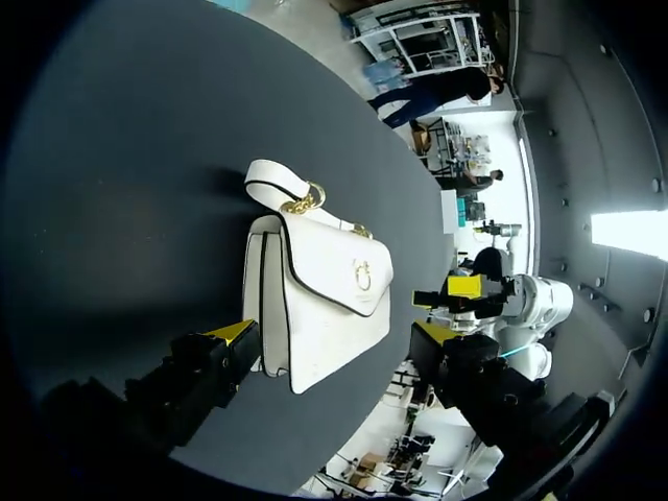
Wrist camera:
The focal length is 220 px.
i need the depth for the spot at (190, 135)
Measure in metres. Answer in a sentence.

The spot at (190, 135) sits about 0.129 m away.

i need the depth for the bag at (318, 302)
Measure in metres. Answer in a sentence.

The bag at (318, 302) sits about 0.172 m away.

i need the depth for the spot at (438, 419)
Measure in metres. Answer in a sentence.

The spot at (438, 419) sits about 3.838 m away.

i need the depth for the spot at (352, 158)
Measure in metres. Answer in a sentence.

The spot at (352, 158) sits about 0.335 m away.

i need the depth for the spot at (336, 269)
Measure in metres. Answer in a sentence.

The spot at (336, 269) sits about 0.190 m away.

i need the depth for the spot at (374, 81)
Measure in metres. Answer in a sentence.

The spot at (374, 81) sits about 2.653 m away.

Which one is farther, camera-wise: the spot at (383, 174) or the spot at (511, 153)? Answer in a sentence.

The spot at (511, 153) is the farther one.

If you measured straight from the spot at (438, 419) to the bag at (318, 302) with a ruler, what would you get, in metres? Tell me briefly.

Estimated: 6.216 m.

